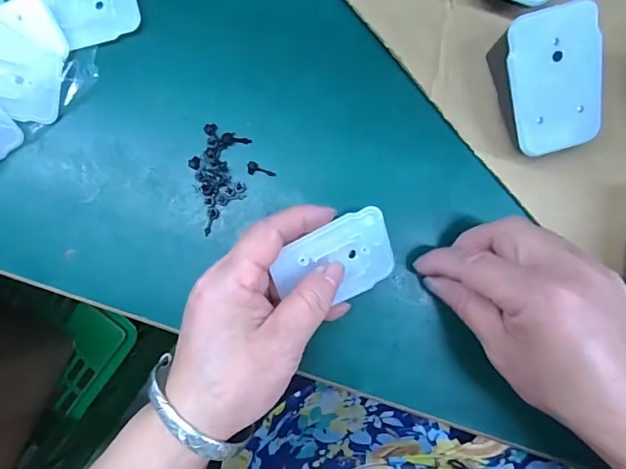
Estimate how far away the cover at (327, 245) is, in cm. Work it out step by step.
Edges: (276, 292), (388, 236)
Actual size ≈ 6.9 cm
Apparent size = √((388 − 276)² + (292 − 236)²) = 125 px
Focal length ≈ 440 px
Depth = focal length × actual size / apparent size = 440 × 6.9 / 125 = 24.3 cm
